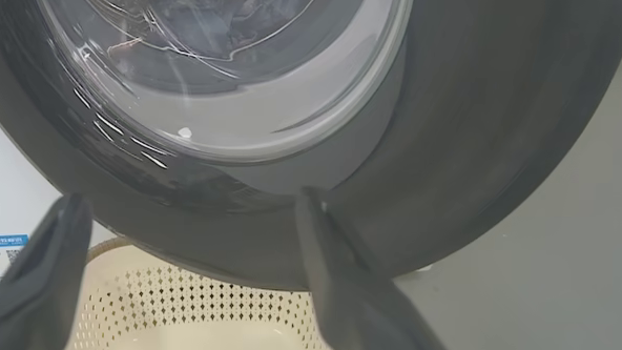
What's the distance from my viewpoint to the surface at (185,274)? Reply in plain English. The depth is 0.585 meters.
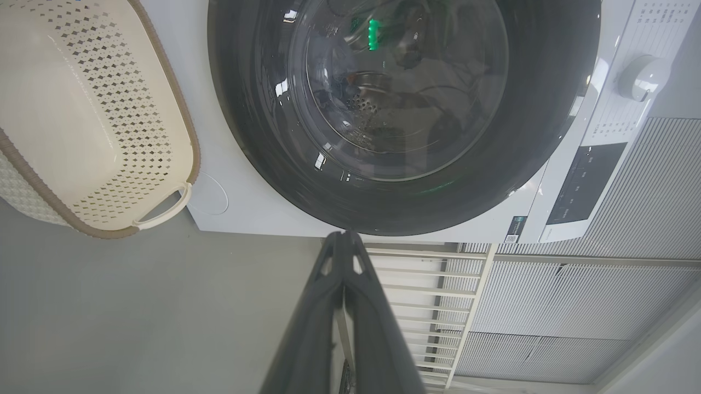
What's the distance from my viewpoint to the surface at (430,101)? Reply in plain English. The depth is 0.393 meters.
